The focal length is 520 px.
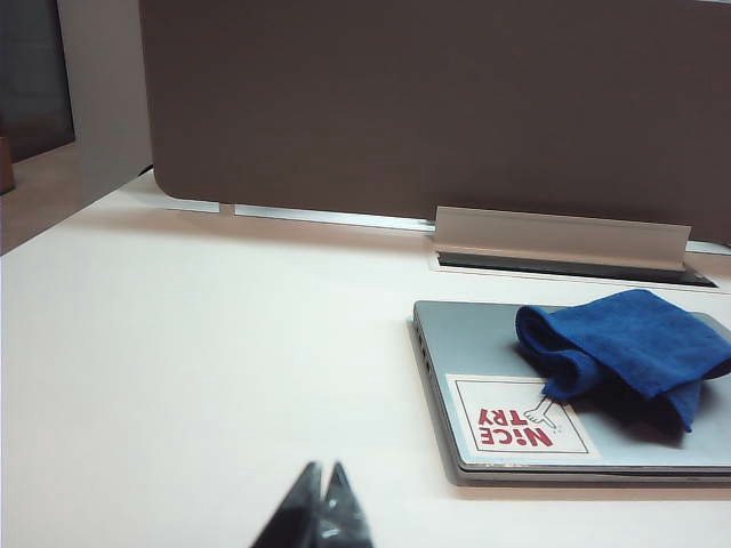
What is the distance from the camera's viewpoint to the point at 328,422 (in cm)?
38.5

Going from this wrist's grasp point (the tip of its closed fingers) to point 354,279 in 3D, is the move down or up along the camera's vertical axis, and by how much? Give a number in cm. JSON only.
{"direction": "up", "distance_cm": 3.3}

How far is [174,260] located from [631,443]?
515 millimetres

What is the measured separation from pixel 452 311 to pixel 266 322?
186 mm

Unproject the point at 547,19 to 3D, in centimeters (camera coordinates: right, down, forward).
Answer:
(21.8, -32.4, 66.0)

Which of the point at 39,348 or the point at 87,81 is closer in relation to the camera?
the point at 39,348

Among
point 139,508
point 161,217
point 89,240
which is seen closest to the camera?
point 139,508

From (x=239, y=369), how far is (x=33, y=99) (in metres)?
4.34

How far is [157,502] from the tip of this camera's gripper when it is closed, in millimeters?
265

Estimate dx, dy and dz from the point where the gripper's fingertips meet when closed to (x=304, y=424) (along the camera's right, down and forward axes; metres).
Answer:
(-0.043, 0.072, 0.287)

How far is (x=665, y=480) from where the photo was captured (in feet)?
1.14

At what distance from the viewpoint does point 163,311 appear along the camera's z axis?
1.697ft

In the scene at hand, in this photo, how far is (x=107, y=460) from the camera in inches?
13.22

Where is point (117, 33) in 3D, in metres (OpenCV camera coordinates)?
(-0.803, -0.753, 1.621)

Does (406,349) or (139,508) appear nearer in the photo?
(139,508)

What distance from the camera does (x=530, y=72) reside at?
0.69 meters

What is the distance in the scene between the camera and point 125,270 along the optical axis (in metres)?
0.60

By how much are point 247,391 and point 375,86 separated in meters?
0.47

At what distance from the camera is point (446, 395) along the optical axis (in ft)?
1.28

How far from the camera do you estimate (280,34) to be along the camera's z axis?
0.68 meters

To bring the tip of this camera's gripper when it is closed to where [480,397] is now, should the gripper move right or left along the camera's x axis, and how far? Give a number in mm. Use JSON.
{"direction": "right", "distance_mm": 89}

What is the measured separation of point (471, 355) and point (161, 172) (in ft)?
1.86

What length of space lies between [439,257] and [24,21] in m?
4.27

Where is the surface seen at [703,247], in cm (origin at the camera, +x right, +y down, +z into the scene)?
(53.1, -4.6, 84.5)

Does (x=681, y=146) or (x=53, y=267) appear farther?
(x=681, y=146)

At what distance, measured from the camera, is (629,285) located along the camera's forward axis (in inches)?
26.70

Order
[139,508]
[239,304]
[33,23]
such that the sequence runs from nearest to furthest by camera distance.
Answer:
[139,508] < [239,304] < [33,23]
